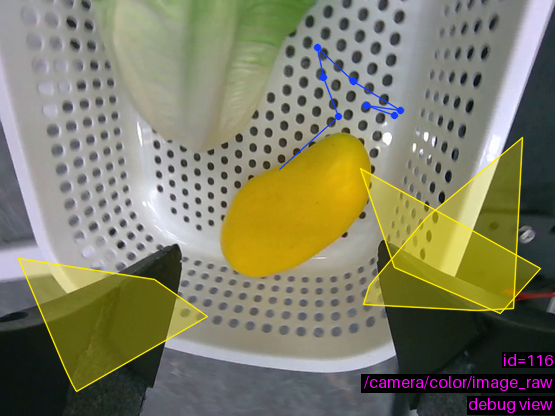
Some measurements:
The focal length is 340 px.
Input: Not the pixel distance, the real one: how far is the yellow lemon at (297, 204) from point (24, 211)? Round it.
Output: ~27 cm
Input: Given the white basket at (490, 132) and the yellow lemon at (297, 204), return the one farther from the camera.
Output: the yellow lemon
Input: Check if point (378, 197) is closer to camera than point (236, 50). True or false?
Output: false
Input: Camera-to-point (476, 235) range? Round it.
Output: ~25 cm
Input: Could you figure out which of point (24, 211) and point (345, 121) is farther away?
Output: point (24, 211)
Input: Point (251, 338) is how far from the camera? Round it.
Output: ~23 cm
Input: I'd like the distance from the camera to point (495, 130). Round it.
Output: ~14 cm
